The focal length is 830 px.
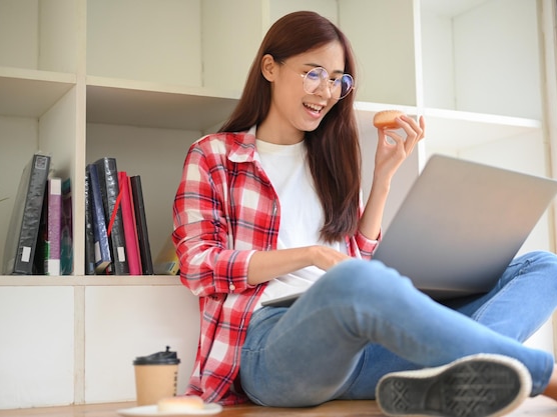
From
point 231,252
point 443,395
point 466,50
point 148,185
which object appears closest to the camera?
point 443,395

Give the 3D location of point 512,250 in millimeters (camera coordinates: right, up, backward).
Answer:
(428, -77, -1515)

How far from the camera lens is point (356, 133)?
1.81 meters

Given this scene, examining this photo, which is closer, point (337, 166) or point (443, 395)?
point (443, 395)

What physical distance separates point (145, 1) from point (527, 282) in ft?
4.13

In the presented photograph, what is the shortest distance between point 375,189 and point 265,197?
261 millimetres

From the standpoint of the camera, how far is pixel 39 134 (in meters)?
1.99

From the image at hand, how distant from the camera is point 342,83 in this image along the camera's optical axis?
1709mm

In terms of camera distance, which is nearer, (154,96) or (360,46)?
(154,96)

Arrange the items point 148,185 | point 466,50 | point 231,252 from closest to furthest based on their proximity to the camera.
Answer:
point 231,252, point 148,185, point 466,50

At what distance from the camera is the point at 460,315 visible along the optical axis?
3.83ft

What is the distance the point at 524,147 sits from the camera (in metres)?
2.32

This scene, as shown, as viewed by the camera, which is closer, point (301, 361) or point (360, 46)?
point (301, 361)

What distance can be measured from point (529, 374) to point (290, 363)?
381 mm

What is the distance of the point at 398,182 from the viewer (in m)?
2.06

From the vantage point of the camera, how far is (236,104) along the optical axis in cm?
187

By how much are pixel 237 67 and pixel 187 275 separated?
2.14ft

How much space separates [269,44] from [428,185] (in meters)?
0.61

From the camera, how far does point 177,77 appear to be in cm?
220

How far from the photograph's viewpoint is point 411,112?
202cm

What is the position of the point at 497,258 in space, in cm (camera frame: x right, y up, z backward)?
(40, -9, -150)

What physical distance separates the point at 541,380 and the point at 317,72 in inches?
30.8

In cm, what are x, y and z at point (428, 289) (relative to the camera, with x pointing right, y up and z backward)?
(26, -14, -146)
